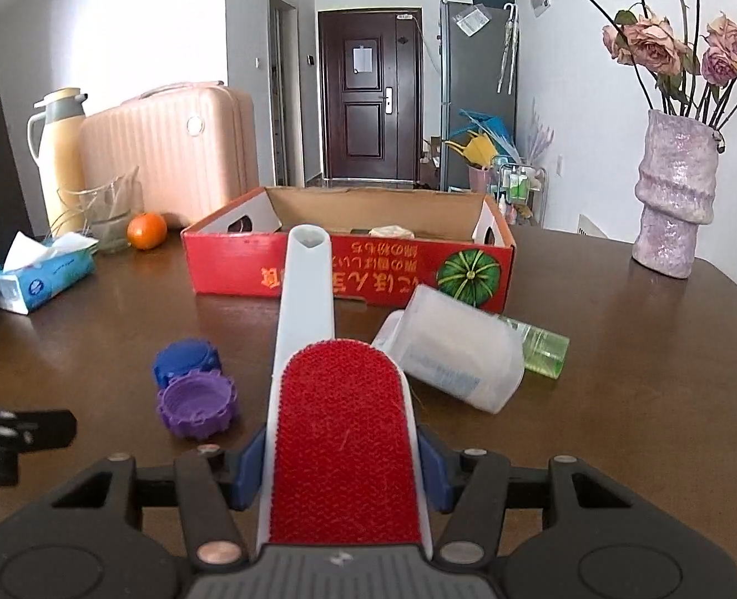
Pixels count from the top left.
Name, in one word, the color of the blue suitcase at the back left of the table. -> Pink
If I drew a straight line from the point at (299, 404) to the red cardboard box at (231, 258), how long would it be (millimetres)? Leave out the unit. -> 300
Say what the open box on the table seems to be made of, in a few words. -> Printed cardboard
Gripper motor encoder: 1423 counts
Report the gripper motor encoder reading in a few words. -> 1423 counts
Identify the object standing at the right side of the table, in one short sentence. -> It is a pinkish vase holding flowers.
